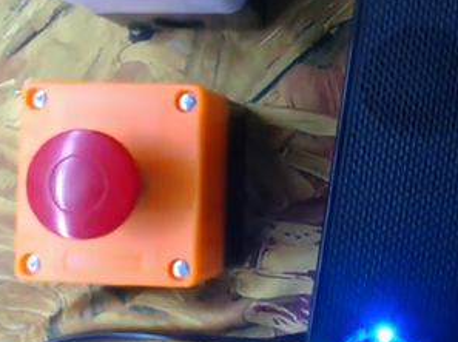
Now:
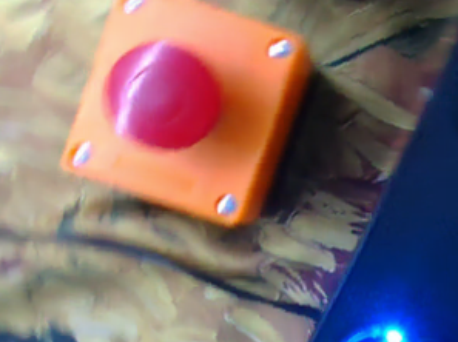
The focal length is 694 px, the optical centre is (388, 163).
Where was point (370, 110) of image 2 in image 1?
[304, 129]
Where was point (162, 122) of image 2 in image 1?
[89, 208]
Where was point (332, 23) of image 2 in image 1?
[245, 58]
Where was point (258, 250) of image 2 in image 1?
[238, 298]
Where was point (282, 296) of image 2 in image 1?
[277, 332]
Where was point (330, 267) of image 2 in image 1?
[311, 289]
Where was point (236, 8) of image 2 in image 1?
[149, 72]
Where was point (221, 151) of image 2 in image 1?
[156, 218]
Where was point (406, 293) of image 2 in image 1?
[380, 294]
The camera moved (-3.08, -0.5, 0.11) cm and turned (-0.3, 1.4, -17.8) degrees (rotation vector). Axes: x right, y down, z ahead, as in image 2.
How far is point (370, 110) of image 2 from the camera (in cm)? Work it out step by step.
Same point in image 1: (304, 129)
Lens distortion: small
Without the rotation = (304, 129) rotated by (0.3, -1.4, 17.8) degrees = (302, 99)
Shift in x = 302 - 370 = -68 px
Pixels from centre = 302 - 388 = -86 px
Depth = (focal length * move right - pixels from centre * move ahead) / shift = (694 * (-3.08) - (-86) * 0.11) / (-68) = (-2137.52 - (-9.46)) / (-68) = -2128.06 / (-68) = 31.3 cm
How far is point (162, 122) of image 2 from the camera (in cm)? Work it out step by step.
Same point in image 1: (89, 208)
Lens distortion: small
Without the rotation = (89, 208) rotated by (0.3, -1.4, 17.8) degrees = (70, 108)
Shift in x = 70 - 162 = -92 px
Pixels from centre = 70 - 388 = -318 px
Depth = (focal length * move right - pixels from centre * move ahead) / shift = (694 * (-3.08) - (-318) * 0.11) / (-92) = (-2137.52 - (-34.98)) / (-92) = -2102.54 / (-92) = 22.9 cm
